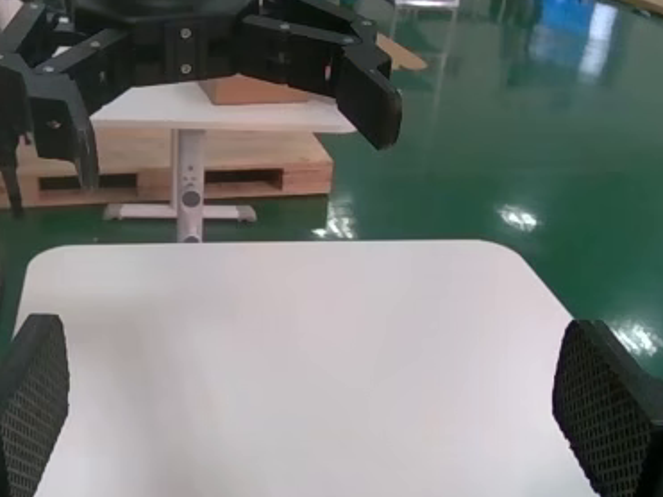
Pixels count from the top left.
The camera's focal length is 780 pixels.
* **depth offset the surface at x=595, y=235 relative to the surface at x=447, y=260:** 1.63 meters
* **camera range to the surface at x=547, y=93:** 3.64 meters
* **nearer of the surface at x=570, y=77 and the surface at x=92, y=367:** the surface at x=92, y=367
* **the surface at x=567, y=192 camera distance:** 2.79 meters
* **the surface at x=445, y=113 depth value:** 3.38 meters
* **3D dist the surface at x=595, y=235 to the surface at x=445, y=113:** 1.06 meters
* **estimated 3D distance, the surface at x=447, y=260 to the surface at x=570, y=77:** 3.21 meters
